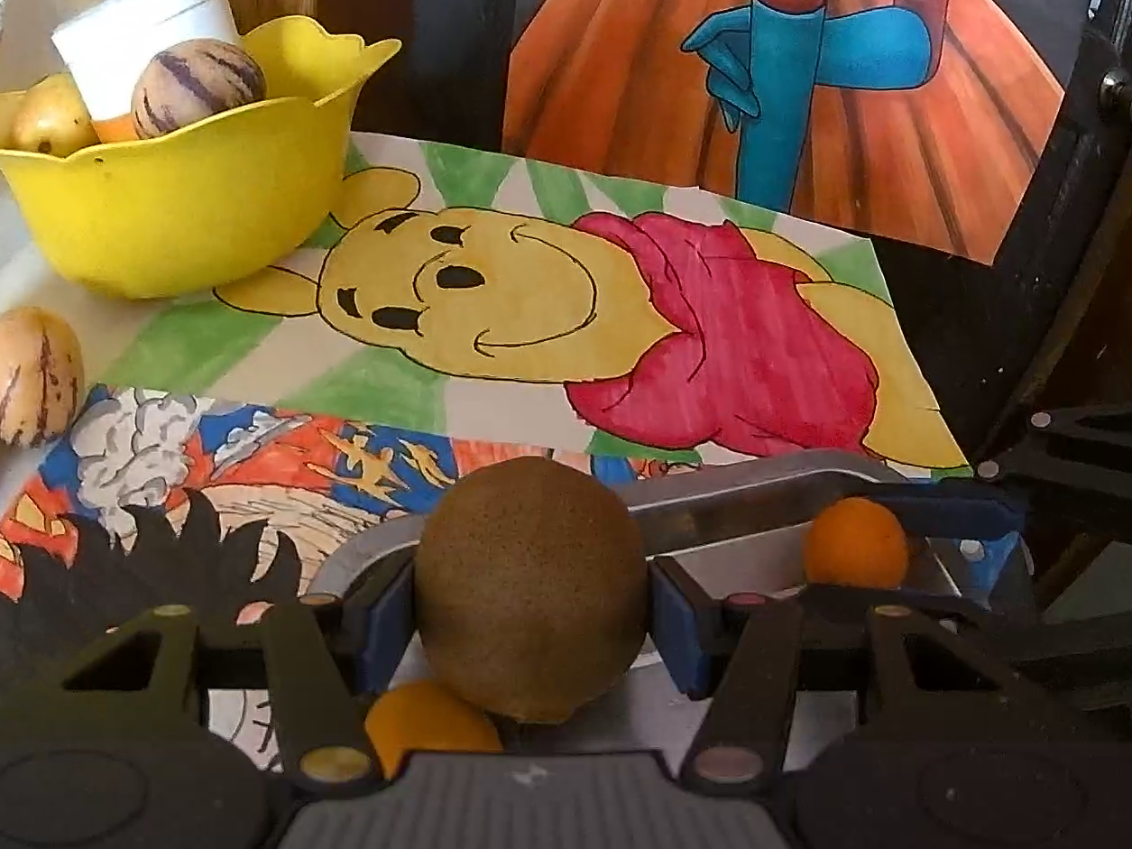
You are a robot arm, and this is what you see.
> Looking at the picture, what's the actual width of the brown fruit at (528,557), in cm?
Measured across, the brown fruit at (528,557) comes to 4.9 centimetres.
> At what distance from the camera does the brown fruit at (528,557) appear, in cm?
Looking through the camera, the brown fruit at (528,557) is about 13.1 centimetres away.
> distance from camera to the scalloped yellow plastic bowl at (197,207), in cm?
Relative to the camera, the scalloped yellow plastic bowl at (197,207) sits at a depth of 23.5 centimetres.
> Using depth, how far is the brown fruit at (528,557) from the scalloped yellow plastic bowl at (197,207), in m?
Going straight from the brown fruit at (528,557) to the scalloped yellow plastic bowl at (197,207) covers 0.200 metres.
